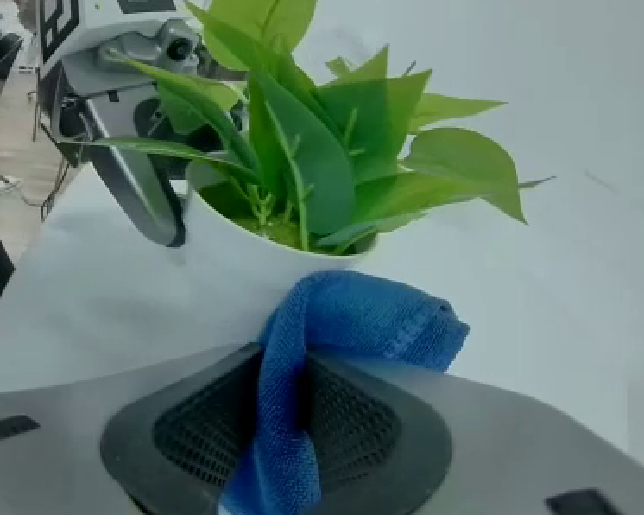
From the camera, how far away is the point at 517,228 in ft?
2.101

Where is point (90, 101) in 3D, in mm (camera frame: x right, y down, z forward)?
(-122, -79, 91)

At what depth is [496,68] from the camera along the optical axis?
622 millimetres

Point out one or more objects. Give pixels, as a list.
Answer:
- white pot (258, 232)
- blue cloth (354, 325)

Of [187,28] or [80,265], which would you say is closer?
[187,28]

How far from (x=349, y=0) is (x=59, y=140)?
1.907 meters

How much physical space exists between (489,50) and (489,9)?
173 mm

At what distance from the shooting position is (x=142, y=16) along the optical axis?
0.284 feet

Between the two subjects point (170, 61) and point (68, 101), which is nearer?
point (68, 101)

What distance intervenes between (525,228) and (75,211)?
2.907ft

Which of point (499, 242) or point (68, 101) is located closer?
point (68, 101)

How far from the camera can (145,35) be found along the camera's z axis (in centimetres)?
10.3

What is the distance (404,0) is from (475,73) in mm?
615

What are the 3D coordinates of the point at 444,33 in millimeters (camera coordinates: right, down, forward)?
(498, -819, 741)

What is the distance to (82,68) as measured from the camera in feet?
0.271

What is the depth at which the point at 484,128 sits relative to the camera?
27.18 inches

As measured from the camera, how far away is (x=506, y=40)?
570 millimetres

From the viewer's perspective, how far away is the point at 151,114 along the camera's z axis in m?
0.120
